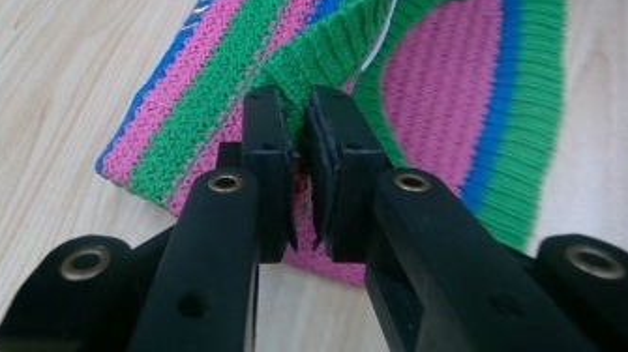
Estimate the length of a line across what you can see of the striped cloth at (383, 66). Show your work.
Actual size ≈ 14.6 cm
Opposite edges: (171, 46), (561, 84)
Size in pixels = √((561 − 171)² + (84 − 46)²) = 392 px
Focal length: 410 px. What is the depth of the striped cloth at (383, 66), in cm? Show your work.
Distance = focal length × actual size ÷ size in pixels = 410 × 14.6 ÷ 392 = 15.3 cm
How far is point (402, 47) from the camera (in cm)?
16.7
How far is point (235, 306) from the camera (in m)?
0.049
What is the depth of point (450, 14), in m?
0.169
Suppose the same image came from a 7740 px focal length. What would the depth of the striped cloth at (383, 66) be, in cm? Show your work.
Distance = focal length × actual size ÷ size in pixels = 7740 × 14.6 ÷ 392 = 288.3 cm
